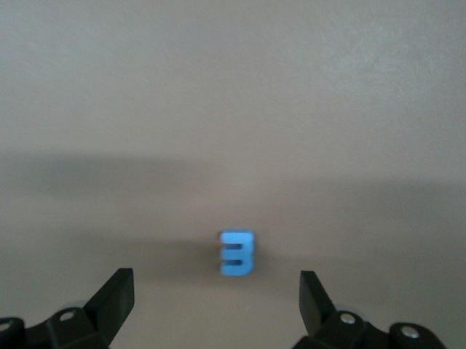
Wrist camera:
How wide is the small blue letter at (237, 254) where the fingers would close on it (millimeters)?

24 mm

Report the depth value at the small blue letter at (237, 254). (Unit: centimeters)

21.4 cm

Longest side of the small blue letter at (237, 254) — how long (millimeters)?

36 mm

